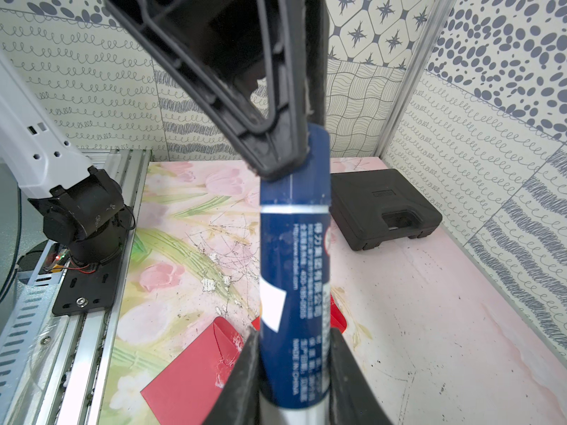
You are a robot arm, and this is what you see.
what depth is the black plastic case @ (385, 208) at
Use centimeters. 51.7
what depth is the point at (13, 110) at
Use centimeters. 25.8
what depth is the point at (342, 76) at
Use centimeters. 63.8
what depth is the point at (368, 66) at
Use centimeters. 64.2
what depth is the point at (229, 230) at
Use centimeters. 49.8
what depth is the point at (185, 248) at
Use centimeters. 45.4
